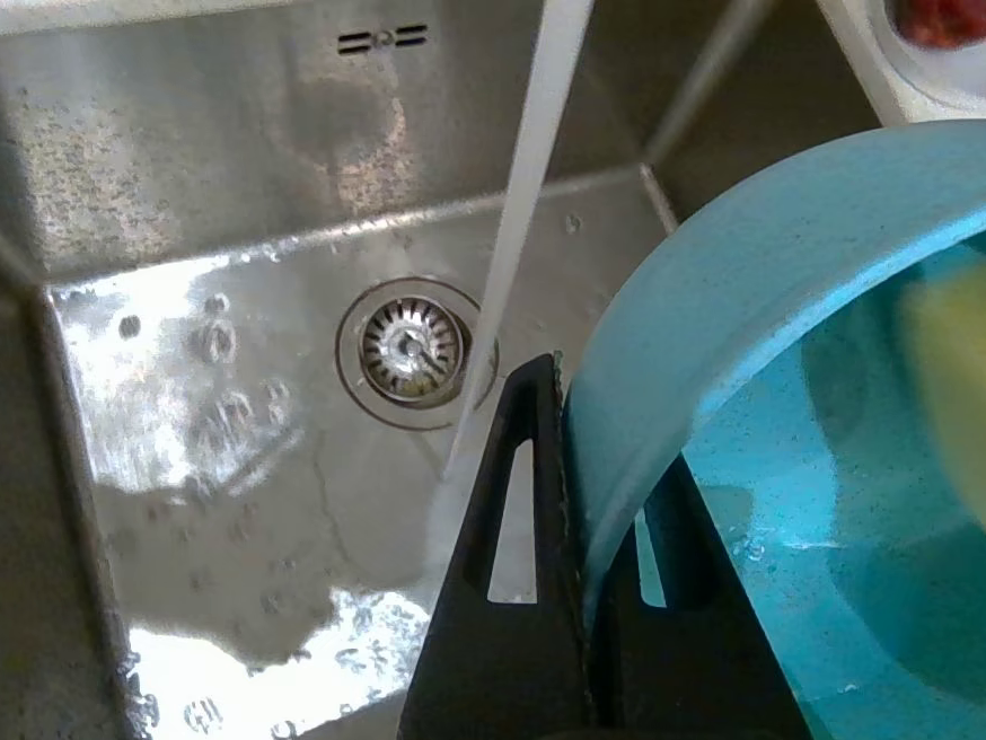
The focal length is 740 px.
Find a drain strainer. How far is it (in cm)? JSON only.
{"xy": [406, 323], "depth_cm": 52.7}
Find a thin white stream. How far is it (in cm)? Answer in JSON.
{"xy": [552, 60], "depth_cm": 19.9}
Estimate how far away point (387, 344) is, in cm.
52.1
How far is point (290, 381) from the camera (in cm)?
50.1
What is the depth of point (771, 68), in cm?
44.2
